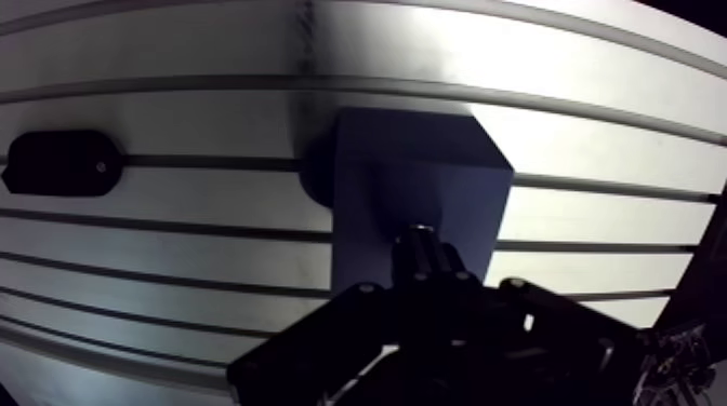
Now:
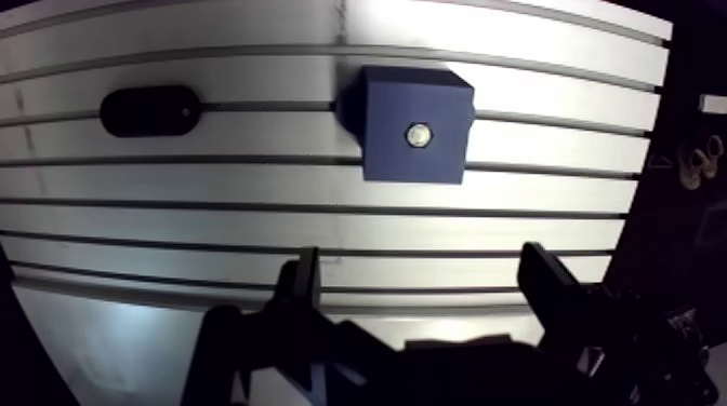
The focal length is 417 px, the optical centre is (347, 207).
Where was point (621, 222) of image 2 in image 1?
[663, 299]
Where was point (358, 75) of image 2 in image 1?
[332, 123]
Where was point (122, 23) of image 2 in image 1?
[23, 46]
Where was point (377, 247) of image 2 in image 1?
hidden
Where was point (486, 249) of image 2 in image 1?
hidden
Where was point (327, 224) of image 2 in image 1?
[294, 308]
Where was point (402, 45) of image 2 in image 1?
[401, 78]
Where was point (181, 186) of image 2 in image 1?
[111, 252]
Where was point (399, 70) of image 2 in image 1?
[394, 121]
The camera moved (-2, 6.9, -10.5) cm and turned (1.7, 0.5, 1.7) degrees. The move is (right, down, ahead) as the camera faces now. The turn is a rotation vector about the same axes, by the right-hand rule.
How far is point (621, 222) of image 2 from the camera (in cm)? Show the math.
Same point in image 1: (663, 299)
Lens distortion: too large to triangulate
Estimated depth ≈ 40.4 cm
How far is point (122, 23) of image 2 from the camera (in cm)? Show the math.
Same point in image 1: (23, 46)
Lens distortion: too large to triangulate
Estimated depth ≈ 30.3 cm
